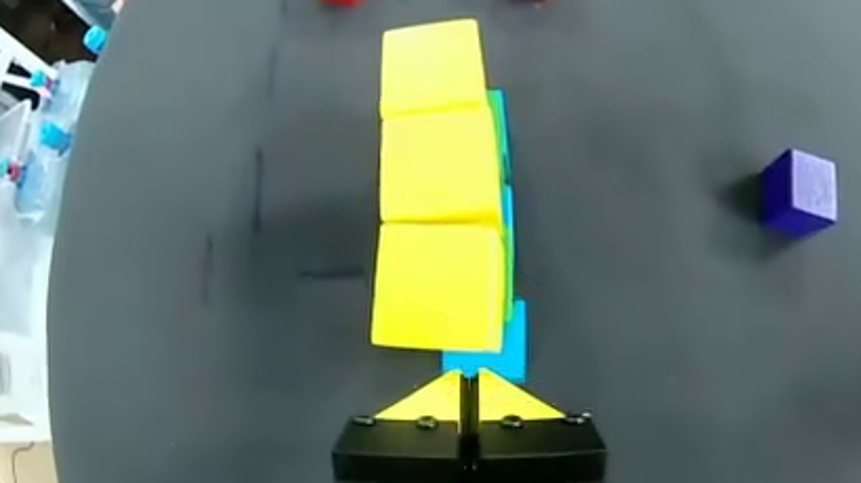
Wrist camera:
If depth keying removed only the more distant of the purple cube located at (799, 177) and the yellow cube located at (439, 271), would the yellow cube located at (439, 271) disappear from the picture?
[A] yes [B] no
B
If the yellow cube located at (439, 271) were moved halfway toward the purple cube located at (799, 177), would it then be right of the purple cube located at (799, 177) in the camera's view?
[A] yes [B] no
B
With x increasing to the right across the image, is the x-coordinate of the purple cube located at (799, 177) greater than that of the yellow cube located at (439, 271)?
[A] yes [B] no
A
If a sensor reports each object's distance from the lens in meters, which reading would be higher, the purple cube located at (799, 177) or the yellow cube located at (439, 271)?
[A] the yellow cube [B] the purple cube
B
